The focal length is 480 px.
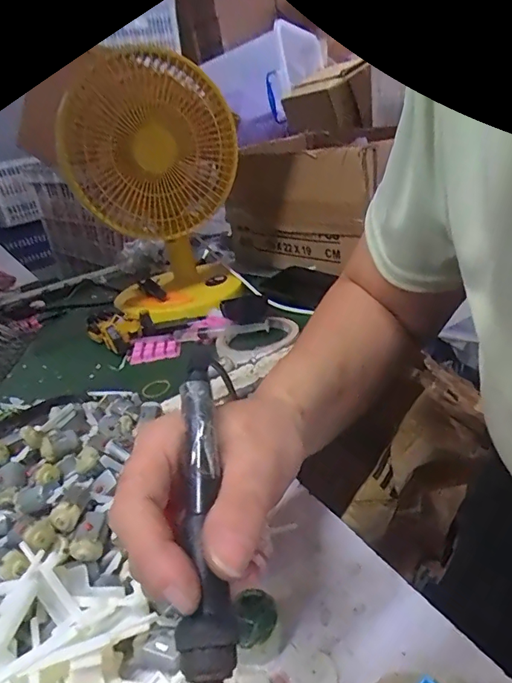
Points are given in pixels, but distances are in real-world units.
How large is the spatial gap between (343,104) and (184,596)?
1467 millimetres

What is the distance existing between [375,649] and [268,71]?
1.766 metres

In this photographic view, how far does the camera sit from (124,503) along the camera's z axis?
185mm

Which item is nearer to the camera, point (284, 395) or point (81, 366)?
point (284, 395)

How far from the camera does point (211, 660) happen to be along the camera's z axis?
0.163 meters

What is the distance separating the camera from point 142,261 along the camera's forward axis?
0.900m

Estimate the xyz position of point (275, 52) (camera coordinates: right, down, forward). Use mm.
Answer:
(67, -979, 1628)

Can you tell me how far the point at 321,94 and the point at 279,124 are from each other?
14.56 inches

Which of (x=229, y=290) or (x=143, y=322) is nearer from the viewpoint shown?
(x=143, y=322)

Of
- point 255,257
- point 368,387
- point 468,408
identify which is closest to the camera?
point 368,387

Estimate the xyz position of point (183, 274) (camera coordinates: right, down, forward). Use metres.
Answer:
(-0.111, -0.103, 0.740)

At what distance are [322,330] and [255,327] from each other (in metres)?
0.227

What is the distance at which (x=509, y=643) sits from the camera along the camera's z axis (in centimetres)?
36.0

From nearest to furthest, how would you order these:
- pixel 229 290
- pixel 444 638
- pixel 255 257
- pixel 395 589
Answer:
1. pixel 444 638
2. pixel 395 589
3. pixel 229 290
4. pixel 255 257

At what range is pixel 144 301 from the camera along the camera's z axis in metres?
0.666

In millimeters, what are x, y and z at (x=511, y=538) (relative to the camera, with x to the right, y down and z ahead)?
(209, 161, 393)

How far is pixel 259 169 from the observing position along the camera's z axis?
81.4 centimetres

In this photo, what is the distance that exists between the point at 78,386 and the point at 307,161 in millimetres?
401

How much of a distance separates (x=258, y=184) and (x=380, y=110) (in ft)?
2.078

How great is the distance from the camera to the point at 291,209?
0.683 m

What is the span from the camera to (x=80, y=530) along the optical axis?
293 mm

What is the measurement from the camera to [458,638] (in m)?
0.241

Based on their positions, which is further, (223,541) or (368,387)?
(368,387)
